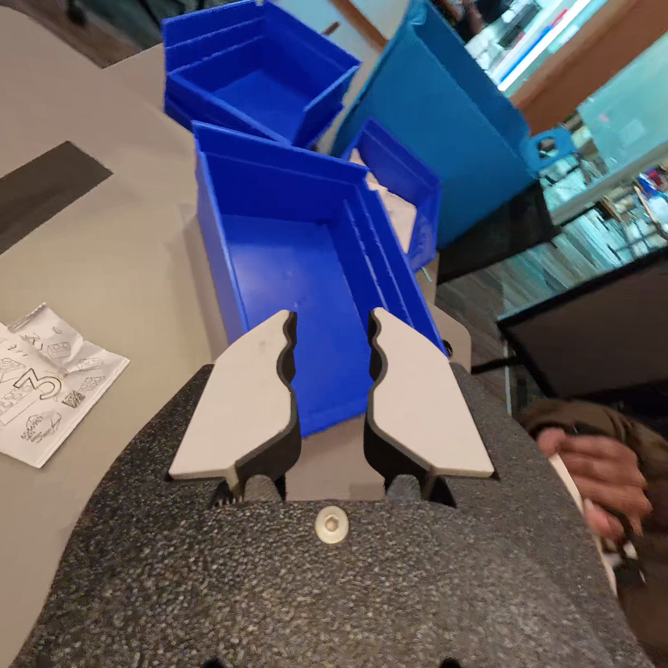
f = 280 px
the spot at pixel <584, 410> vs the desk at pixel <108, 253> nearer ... The desk at pixel <108, 253>.
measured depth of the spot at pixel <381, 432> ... 7.0 cm.
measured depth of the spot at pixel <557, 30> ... 384.2 cm.
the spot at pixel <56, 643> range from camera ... 4.0 cm.
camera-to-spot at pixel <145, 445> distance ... 6.7 cm.
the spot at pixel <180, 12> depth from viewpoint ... 162.4 cm.
